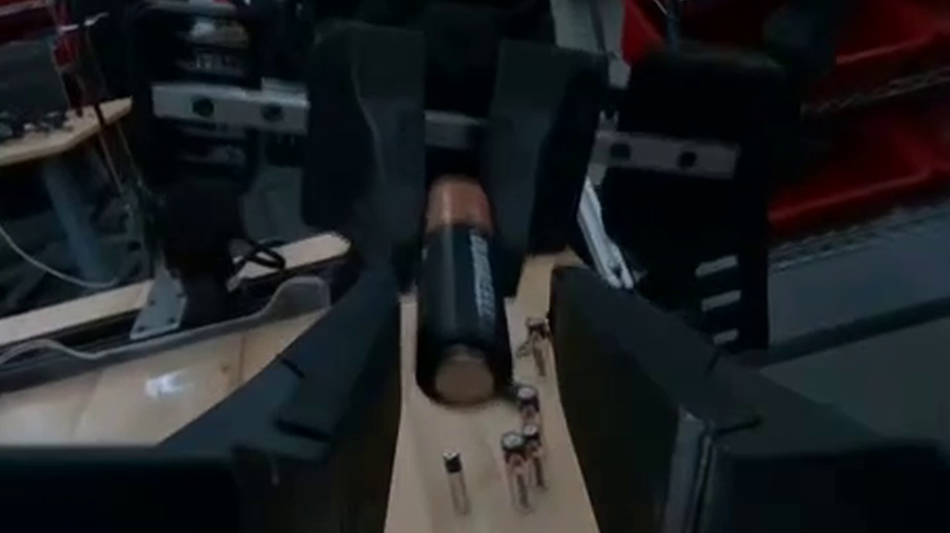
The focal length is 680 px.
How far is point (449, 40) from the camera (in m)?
0.20
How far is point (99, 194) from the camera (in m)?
3.14
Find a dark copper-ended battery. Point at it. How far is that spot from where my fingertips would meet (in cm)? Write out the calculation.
Where the fingertips would meet: at (466, 301), depth ~ 11.0 cm
Dark copper-ended battery: at (466, 357), depth ~ 9.2 cm
Ahead = object depth - fingertip depth = 9.2 - 11.0 = -1.8 cm
Right of the fingertips ~ -0.2 cm
Down from the fingertips ~ 0.5 cm
Distance = sqrt(ahead**2 + right**2 + down**2) = sqrt((-1.8)**2 + (-0.2)**2 + 0.5**2) = 1.9 cm
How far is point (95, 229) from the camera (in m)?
2.99
